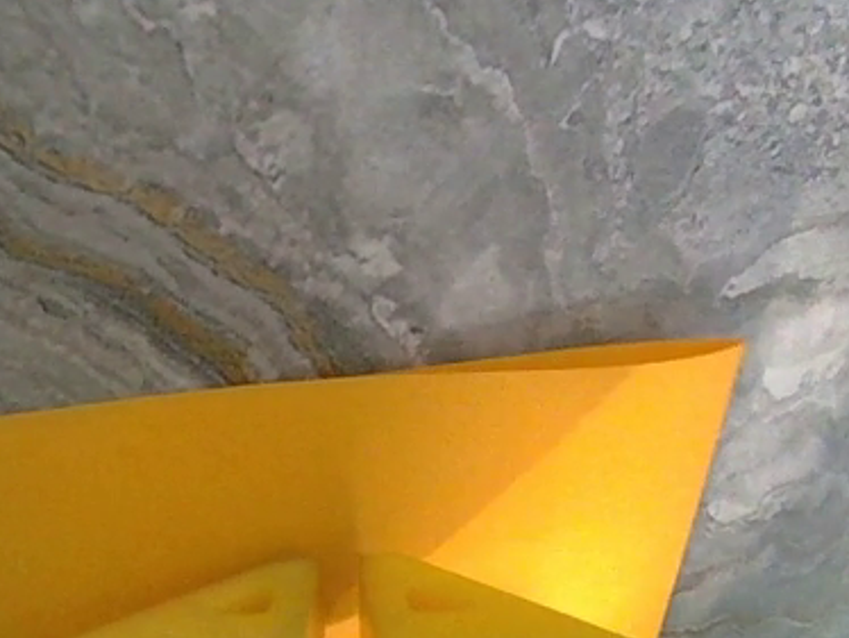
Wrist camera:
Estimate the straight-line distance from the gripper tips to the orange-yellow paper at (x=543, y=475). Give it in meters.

0.03m

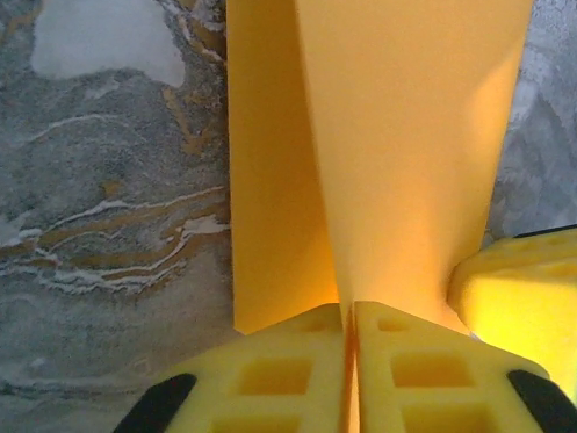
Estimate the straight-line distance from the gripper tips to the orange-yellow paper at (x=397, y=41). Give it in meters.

0.07m

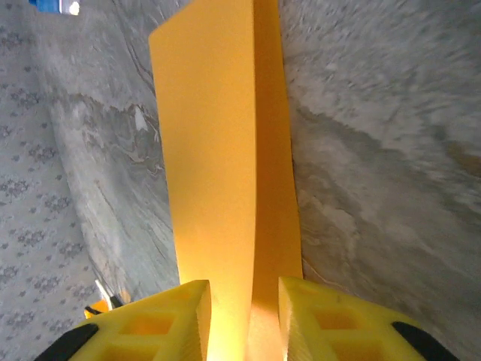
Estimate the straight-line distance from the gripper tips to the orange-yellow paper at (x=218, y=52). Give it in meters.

0.09m

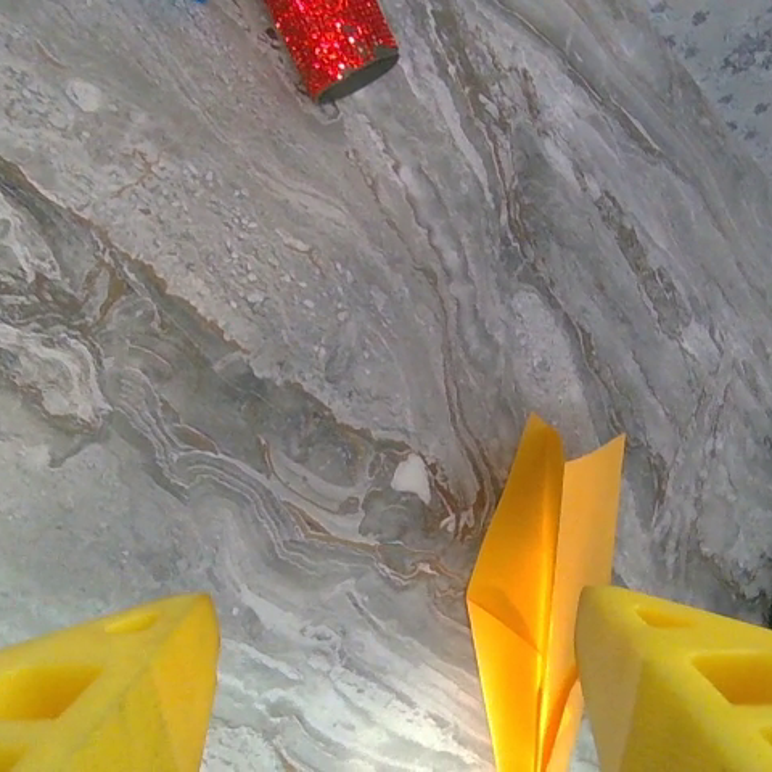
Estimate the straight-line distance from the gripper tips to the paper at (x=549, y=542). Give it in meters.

0.18m

